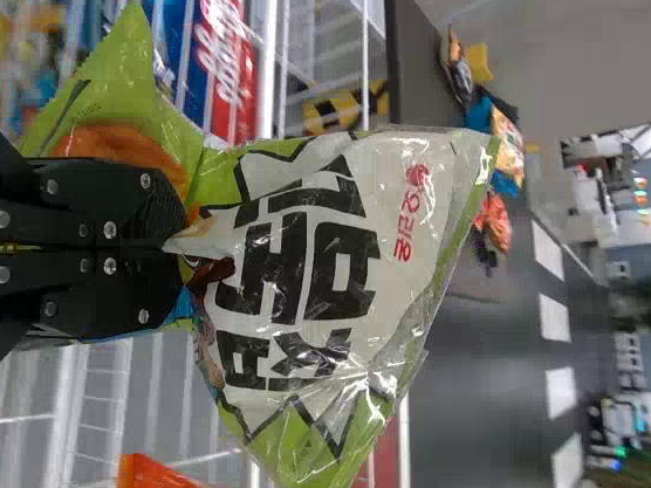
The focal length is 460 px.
### What's the front-to-back distance from the green bag near [305, 266] to the point at [442, 114], relative to the camera? (in centimeters)
The point at [442, 114] is 107.1 centimetres farther back.

### depth of the point at [526, 78]
(in centimeters)
Roughly 162.8 centimetres.

### Of the point at [206, 41] and the point at [453, 27], which is a longer way from the camera?
The point at [453, 27] is the farther one.

